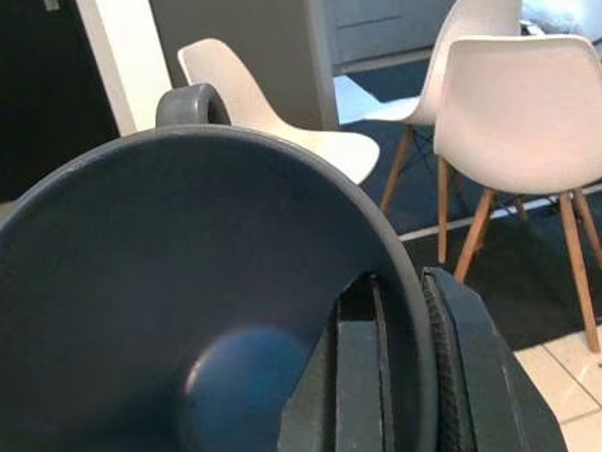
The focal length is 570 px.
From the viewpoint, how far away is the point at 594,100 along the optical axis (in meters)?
0.94

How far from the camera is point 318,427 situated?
2.46 inches

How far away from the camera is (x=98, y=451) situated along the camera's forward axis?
0.382 feet

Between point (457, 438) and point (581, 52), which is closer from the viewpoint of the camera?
point (457, 438)

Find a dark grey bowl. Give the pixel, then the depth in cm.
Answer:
[137,349], 12.3 cm

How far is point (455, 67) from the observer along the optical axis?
39.70 inches

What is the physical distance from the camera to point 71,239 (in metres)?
0.11

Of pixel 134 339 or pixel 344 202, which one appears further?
pixel 134 339

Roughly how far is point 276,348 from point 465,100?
3.306ft

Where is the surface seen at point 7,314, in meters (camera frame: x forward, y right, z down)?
(0.103, -0.051, 0.015)

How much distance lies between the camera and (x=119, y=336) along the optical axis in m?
0.12

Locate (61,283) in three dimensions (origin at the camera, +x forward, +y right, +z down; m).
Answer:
(0.109, -0.044, 0.010)

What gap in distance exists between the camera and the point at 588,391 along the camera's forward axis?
1.05 metres

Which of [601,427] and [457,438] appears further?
[601,427]

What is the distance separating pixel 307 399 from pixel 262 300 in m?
0.06

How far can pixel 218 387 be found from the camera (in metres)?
0.13

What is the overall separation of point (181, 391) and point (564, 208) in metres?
1.14

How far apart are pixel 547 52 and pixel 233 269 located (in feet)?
3.04
